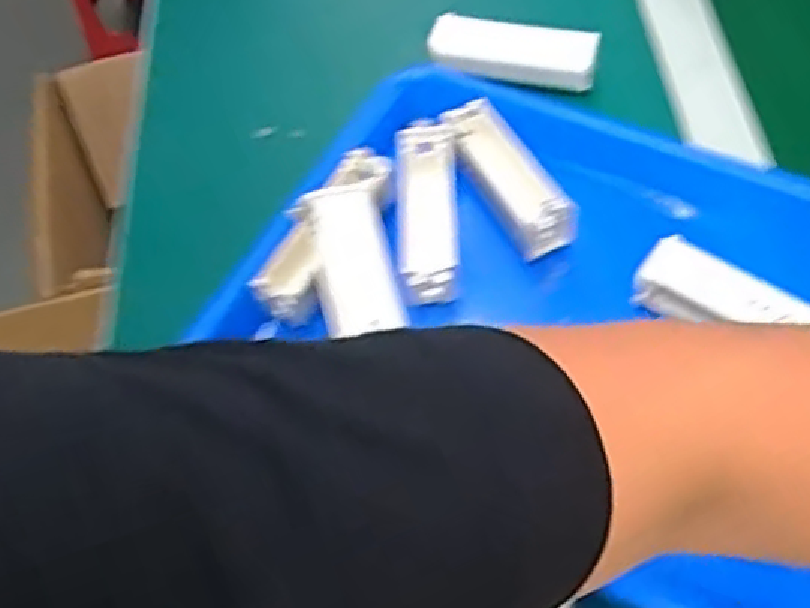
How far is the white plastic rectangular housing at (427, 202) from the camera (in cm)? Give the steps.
Edge pixels: (423, 121), (430, 304)
Actual size ≈ 11.0 cm
Apparent size = √((430 − 423)² + (304 − 121)²) = 183 px
Focal length ≈ 910 px
Distance from the camera = focal length × actual size ÷ apparent size = 910 × 11.0 ÷ 183 = 54.7 cm
